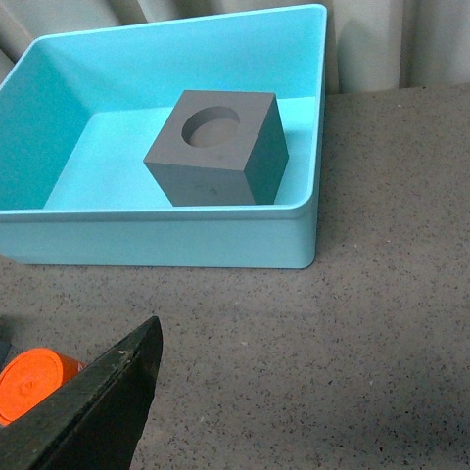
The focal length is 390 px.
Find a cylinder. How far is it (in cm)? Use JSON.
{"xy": [32, 387], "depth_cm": 22.9}
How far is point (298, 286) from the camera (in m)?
0.323
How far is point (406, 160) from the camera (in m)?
0.375
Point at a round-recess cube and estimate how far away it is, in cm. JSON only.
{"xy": [218, 147], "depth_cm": 30.7}
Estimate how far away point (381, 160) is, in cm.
38.0
